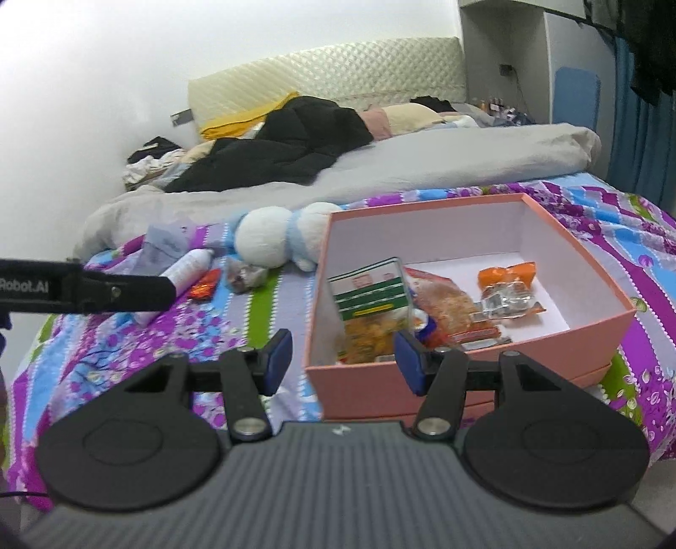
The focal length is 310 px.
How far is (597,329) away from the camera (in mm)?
218

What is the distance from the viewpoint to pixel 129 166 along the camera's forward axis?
5.157ft

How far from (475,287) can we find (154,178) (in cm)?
183.8

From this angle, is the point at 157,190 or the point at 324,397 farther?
the point at 157,190

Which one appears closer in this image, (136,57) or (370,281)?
(370,281)

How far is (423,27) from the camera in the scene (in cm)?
159.6

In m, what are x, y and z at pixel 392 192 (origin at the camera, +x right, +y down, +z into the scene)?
(0.113, -0.159, 0.706)

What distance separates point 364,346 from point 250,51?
2044 mm

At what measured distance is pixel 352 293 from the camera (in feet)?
1.194

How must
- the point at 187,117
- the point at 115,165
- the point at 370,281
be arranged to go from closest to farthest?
the point at 370,281 → the point at 115,165 → the point at 187,117

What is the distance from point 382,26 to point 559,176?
1.550m

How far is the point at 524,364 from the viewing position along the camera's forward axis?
77 mm

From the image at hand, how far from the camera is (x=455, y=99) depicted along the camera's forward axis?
70.74 inches

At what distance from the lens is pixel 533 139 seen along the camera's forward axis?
83.0 cm

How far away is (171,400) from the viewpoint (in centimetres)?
6.2

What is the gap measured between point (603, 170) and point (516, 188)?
2027 mm

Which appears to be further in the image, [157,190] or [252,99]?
[252,99]

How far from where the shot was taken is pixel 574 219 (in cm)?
53.0

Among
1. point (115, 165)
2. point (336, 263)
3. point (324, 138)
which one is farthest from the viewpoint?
point (115, 165)

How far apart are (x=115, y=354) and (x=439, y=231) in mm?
608

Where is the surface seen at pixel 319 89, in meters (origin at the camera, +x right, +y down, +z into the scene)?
(-0.151, -1.072, 1.745)

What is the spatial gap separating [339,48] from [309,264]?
169.6 centimetres

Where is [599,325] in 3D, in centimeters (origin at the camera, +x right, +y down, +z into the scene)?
(23.9, 6.0, 21.6)
